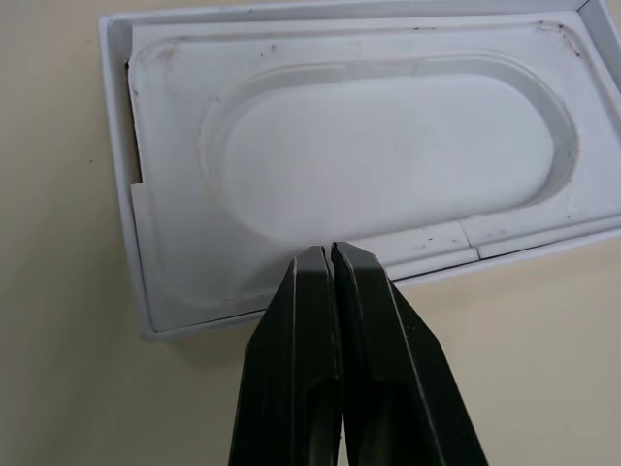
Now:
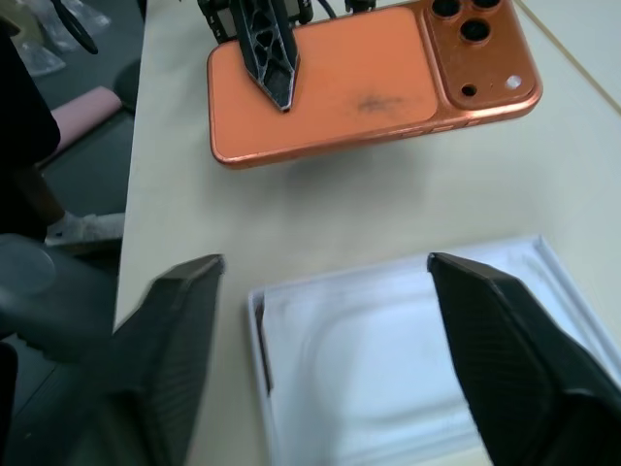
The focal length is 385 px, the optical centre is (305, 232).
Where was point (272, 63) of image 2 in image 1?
out of view
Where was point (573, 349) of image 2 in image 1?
on the gripper
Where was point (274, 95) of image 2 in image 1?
out of view
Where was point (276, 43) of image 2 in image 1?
out of view
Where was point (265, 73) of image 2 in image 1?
out of view
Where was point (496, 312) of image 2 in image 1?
on the gripper
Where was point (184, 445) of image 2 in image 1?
on the gripper
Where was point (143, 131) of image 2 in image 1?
out of view
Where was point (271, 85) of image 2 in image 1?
out of view
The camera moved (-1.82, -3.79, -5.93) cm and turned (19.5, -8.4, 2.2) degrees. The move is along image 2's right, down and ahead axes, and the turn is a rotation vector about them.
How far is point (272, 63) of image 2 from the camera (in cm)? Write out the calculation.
In image 1: out of view, so can't triangulate
Estimated depth: about 16.5 cm
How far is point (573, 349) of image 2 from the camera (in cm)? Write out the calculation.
In image 1: it moves with the camera, so can't triangulate
Estimated depth: about 6.1 cm
